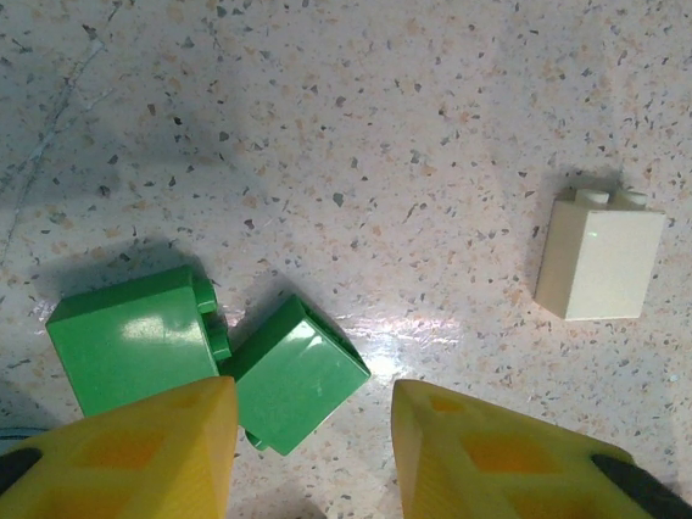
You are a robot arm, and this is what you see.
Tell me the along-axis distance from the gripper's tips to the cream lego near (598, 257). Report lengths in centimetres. 6.7 centimetres.
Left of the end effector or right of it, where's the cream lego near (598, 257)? Right.
